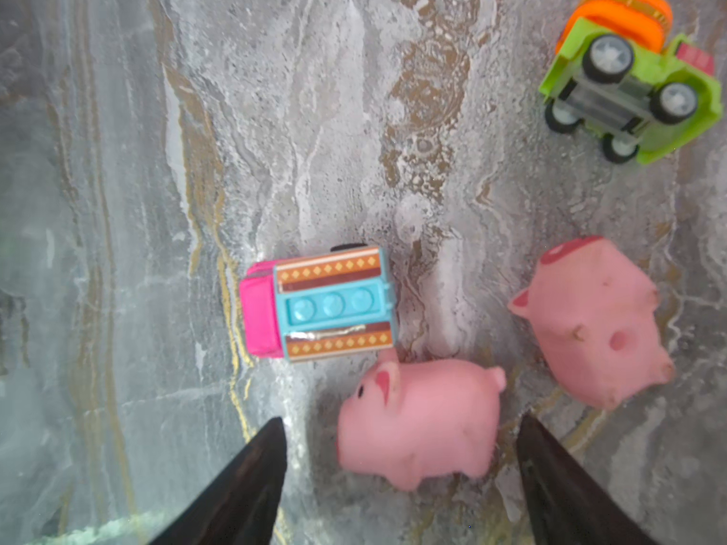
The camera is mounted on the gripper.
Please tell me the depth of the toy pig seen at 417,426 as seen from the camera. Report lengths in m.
around 0.081m
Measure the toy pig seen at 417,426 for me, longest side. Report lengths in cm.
around 4.3cm
